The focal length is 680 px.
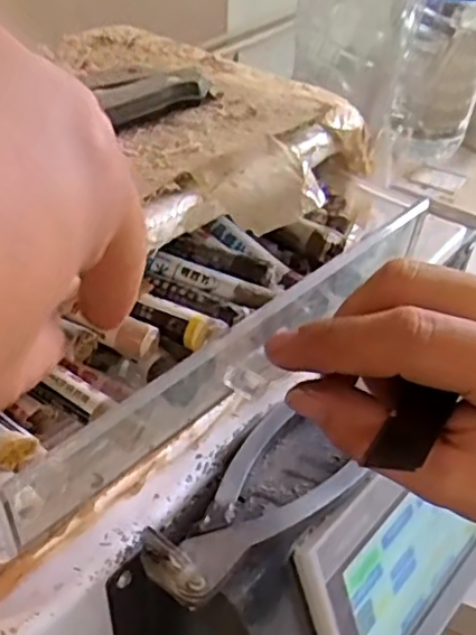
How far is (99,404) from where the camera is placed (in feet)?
0.710

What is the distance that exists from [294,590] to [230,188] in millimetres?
183

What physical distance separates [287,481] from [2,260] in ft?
0.793

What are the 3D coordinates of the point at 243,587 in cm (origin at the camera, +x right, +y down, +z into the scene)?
(0.2, 11.9, 28.3)

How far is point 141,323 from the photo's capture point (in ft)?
0.781

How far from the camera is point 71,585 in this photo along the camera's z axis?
0.880ft

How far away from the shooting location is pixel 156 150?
27.6 cm

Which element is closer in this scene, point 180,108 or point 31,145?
point 31,145

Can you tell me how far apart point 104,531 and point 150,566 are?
0.028 m

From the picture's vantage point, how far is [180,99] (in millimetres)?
301

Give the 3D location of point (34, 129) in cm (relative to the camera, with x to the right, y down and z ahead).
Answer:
(-3.8, -3.3, 12.9)

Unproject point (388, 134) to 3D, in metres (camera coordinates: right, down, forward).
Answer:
(0.115, -0.137, 0.588)

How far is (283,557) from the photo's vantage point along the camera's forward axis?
30.3 cm

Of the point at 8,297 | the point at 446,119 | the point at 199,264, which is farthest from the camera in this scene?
the point at 446,119

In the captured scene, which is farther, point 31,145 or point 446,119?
point 446,119

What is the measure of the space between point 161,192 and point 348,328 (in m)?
0.084

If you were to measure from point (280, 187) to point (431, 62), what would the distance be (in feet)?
1.108

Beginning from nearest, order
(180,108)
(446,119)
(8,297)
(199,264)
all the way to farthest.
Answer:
(8,297) → (199,264) → (180,108) → (446,119)

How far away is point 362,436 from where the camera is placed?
238 mm

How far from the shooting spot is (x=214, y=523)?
29.3cm

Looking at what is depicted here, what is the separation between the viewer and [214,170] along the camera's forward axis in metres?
0.263

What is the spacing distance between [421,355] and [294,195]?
3.41 inches
